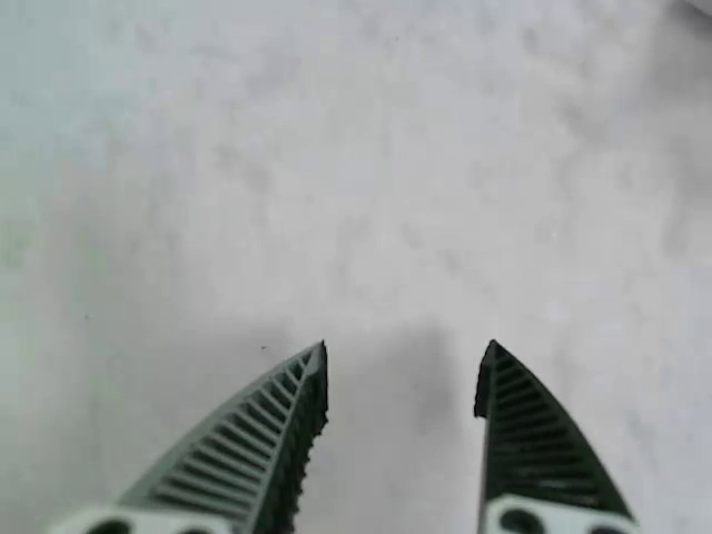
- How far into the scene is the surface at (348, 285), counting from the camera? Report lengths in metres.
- Approximately 0.148 metres.
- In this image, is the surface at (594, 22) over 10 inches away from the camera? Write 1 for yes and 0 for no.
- 0
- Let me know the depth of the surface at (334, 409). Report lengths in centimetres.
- Estimated at 14.3 centimetres.
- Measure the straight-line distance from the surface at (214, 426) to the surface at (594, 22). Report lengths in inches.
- 5.9 inches
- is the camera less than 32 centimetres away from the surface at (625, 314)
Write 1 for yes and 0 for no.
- 1
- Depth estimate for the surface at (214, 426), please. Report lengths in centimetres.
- It's roughly 9.4 centimetres from the lens.
